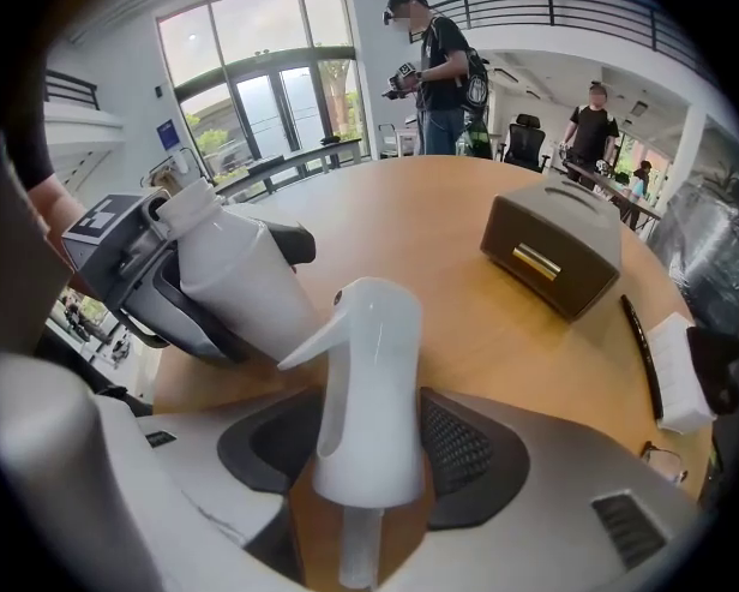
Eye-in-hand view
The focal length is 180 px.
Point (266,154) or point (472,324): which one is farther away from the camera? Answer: Point (266,154)
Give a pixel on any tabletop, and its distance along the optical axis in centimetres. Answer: (457,339), 14.2 cm
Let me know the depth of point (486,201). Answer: 29.8 cm
